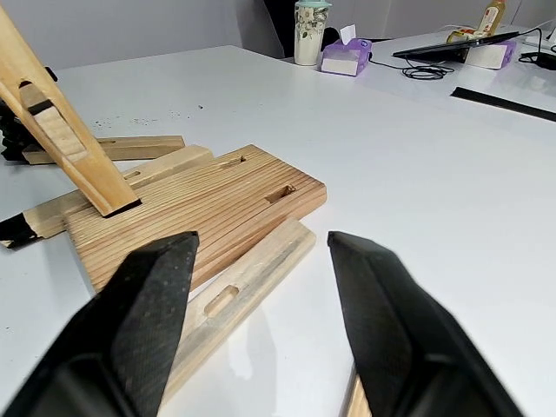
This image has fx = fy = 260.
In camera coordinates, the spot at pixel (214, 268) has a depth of 8.1 inches.
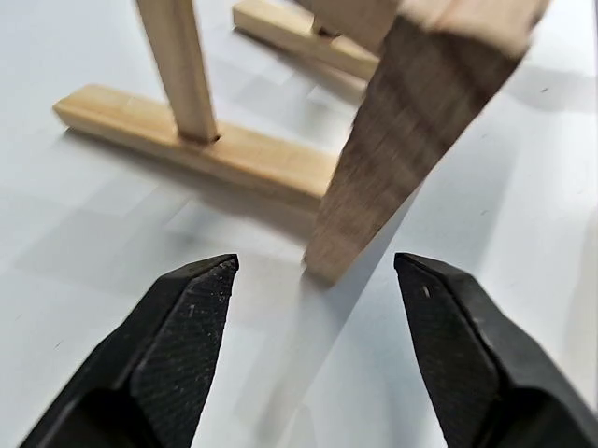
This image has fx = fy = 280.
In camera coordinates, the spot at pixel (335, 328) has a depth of 5.9 inches.
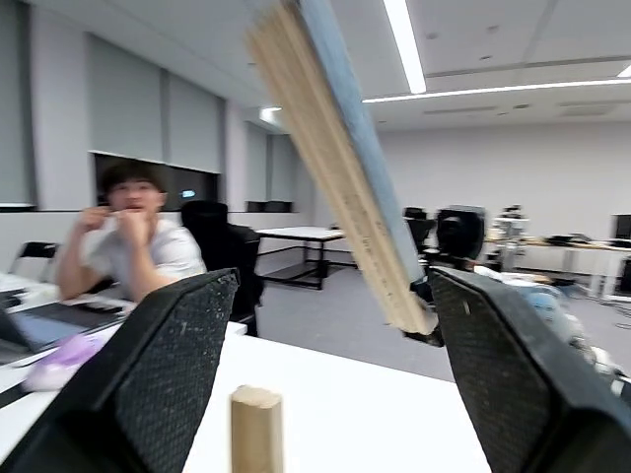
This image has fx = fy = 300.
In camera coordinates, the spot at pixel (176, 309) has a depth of 2.6 inches.
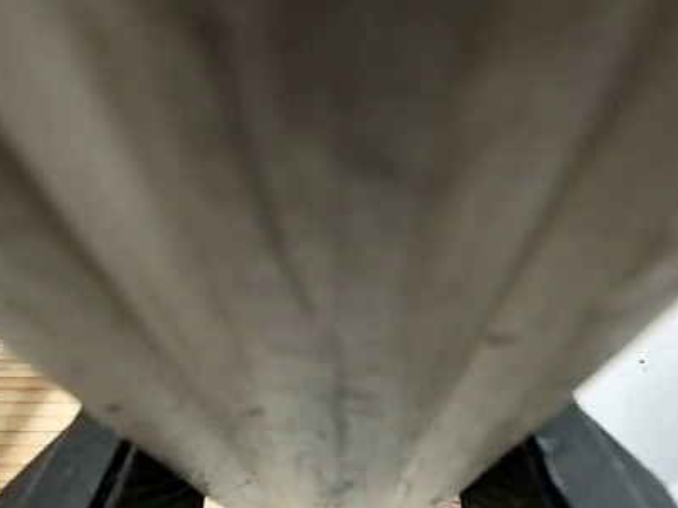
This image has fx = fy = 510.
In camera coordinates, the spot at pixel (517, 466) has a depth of 2.5 inches.
